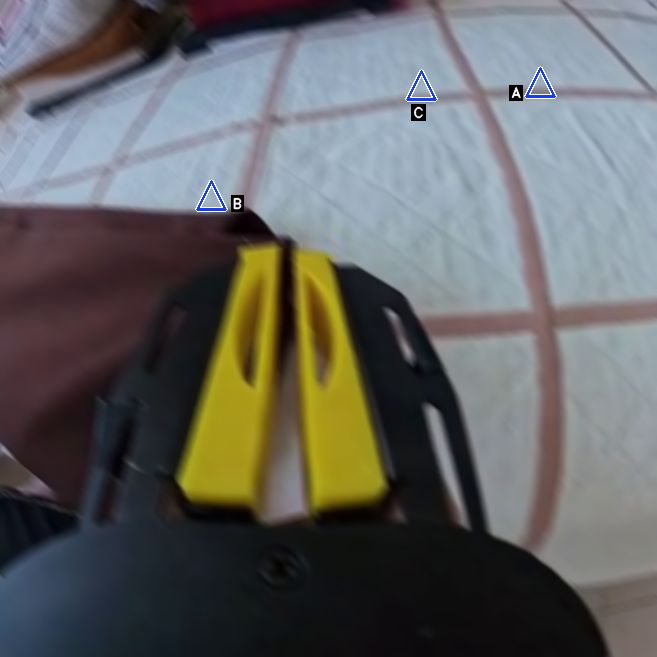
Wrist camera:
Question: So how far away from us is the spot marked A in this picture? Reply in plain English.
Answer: Its depth is about 257mm.

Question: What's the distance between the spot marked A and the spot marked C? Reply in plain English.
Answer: I get 116mm.

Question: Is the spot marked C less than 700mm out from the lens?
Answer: yes

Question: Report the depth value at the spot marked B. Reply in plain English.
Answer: Around 283mm.

